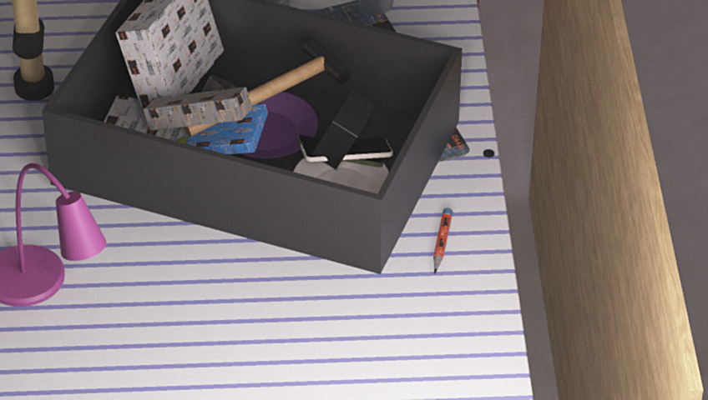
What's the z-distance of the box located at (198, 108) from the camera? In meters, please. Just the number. 3.85
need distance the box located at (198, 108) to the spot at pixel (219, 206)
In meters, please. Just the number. 0.17
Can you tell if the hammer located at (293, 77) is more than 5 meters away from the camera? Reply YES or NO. NO.
